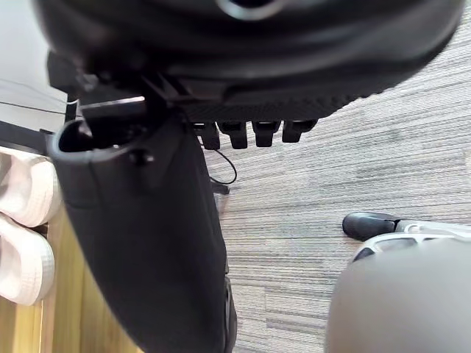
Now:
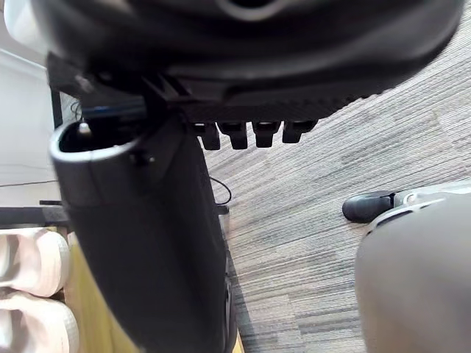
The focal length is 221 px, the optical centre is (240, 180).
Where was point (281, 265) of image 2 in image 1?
[266, 258]
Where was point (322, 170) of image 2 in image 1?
[334, 178]
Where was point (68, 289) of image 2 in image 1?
[52, 224]
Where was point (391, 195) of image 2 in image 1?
[396, 221]
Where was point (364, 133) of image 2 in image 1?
[388, 153]
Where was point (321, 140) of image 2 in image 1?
[342, 148]
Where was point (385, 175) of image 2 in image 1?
[396, 200]
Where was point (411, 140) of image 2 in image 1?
[432, 172]
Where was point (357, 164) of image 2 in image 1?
[371, 181]
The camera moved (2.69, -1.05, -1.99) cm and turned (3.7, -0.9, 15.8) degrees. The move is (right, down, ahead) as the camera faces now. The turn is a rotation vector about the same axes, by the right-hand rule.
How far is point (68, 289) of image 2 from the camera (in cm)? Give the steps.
Same point in image 1: (52, 224)
Lens distortion: small
Corrected for the turn = (52, 224) rotated by (-3.7, 0.9, -15.8) degrees = (75, 288)
Shift in x = 75 - 68 = 7 px, too small to triangulate
Depth by eye ≈ 29.5 cm
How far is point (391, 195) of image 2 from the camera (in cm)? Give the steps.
Same point in image 1: (396, 221)
Lens distortion: small
Corrected for the turn = (396, 221) rotated by (-3.7, 0.9, -15.8) degrees = (410, 191)
Shift in x = 410 - 391 = 19 px
Pixels from centre = 410 - 240 = 170 px
Depth = (focal length · move right - pixels from centre · move ahead) / shift = (221 · 2.69 - 170 · (-1.99)) / 19 = (594.49 - (-338.3)) / 19 = 932.79 / 19 = 49.1 cm
